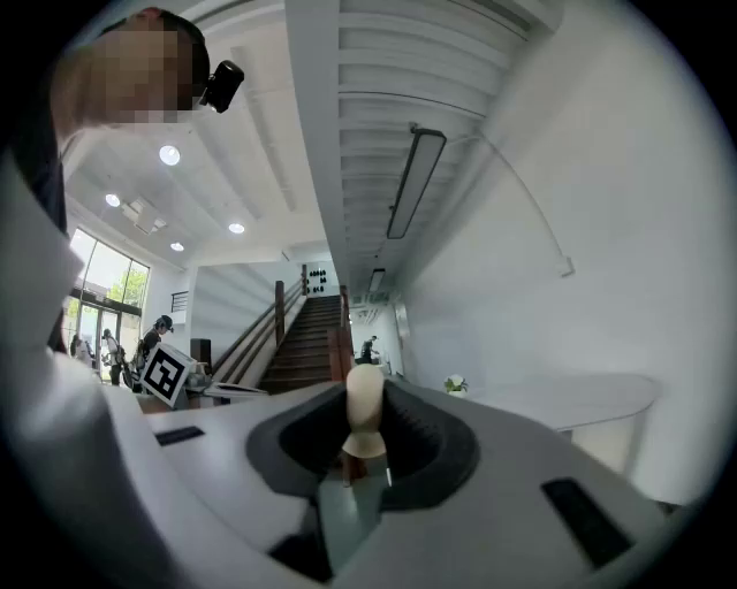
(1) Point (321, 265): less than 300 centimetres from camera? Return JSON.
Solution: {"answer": false}
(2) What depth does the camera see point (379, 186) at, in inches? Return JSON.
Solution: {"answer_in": 64.4}
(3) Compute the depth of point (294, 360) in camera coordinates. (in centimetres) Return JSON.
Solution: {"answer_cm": 266.1}
